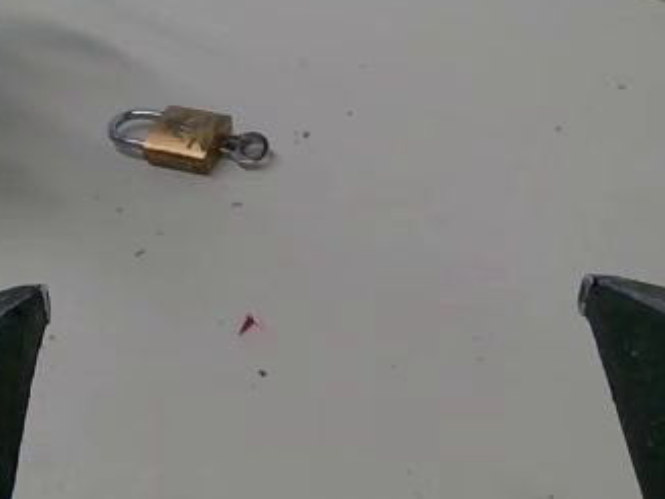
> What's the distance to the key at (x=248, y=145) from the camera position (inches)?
Approximately 10.4 inches.
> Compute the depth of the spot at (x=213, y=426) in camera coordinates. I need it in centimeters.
Approximately 19.3 centimeters.
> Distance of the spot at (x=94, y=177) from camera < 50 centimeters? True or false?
True.
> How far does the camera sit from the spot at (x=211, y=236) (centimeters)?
Approximately 23.9 centimeters.
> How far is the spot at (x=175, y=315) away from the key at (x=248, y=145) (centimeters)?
Approximately 7.3 centimeters.
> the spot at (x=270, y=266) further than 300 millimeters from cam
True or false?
False.
